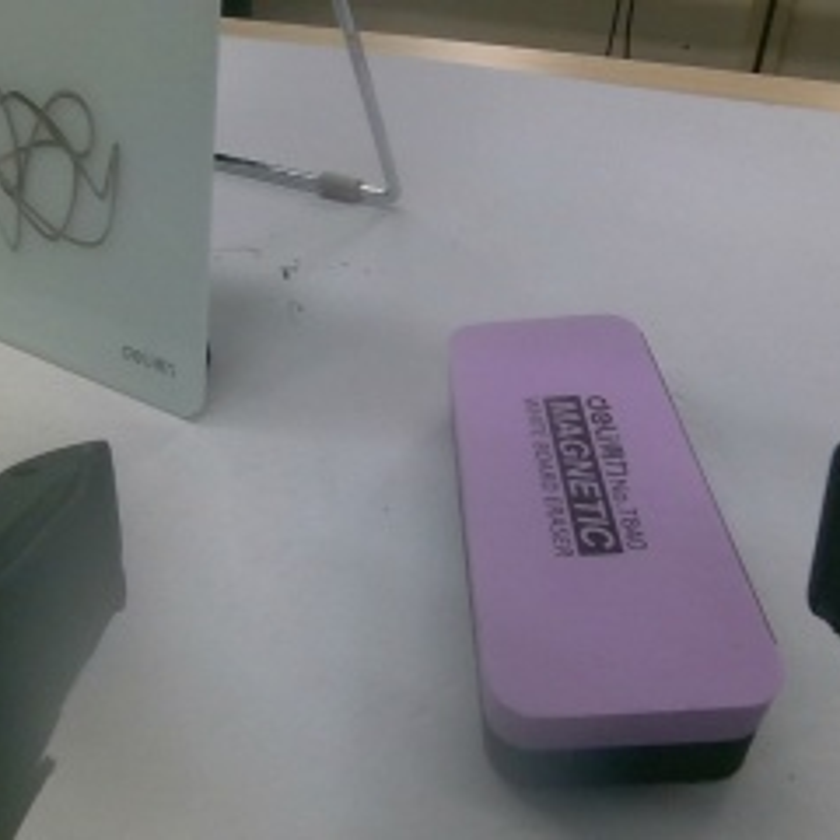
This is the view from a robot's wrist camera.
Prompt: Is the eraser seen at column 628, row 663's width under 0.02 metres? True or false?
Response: False

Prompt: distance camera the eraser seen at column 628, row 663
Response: 0.129 metres

